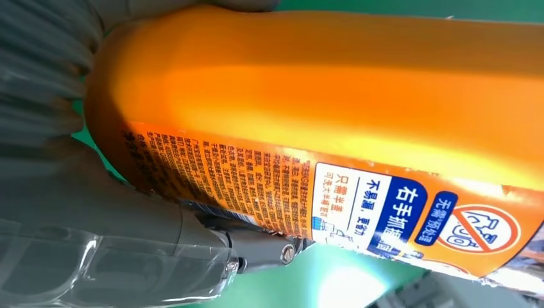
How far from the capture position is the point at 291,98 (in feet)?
0.226

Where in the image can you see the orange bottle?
(333,102)

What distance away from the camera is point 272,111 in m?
0.070

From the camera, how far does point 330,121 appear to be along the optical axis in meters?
0.067

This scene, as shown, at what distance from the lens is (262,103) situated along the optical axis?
7.1cm

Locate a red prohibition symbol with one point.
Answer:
(484, 227)
